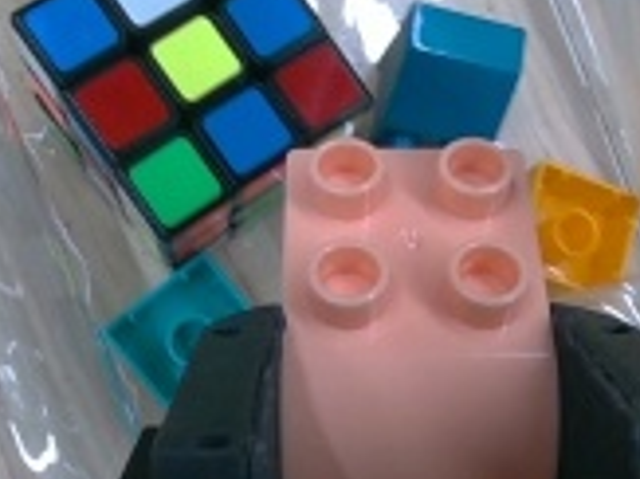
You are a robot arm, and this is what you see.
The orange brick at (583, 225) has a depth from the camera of 23.4 cm.
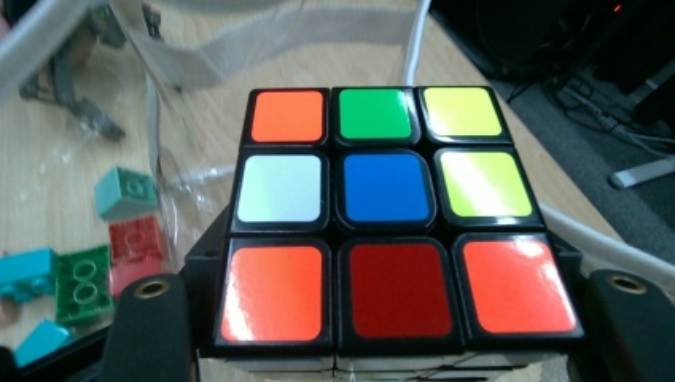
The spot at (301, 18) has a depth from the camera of 21.2 cm.
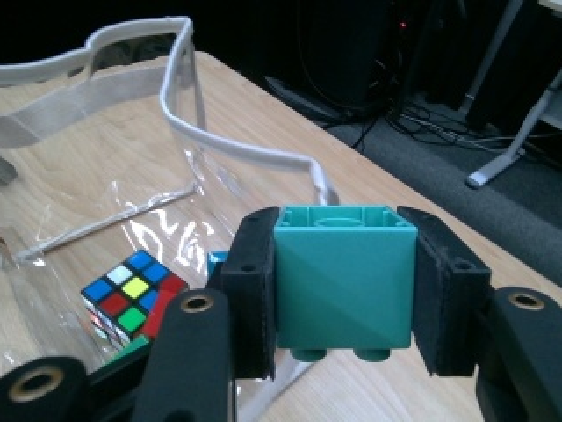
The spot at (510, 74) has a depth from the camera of 183.8 cm.
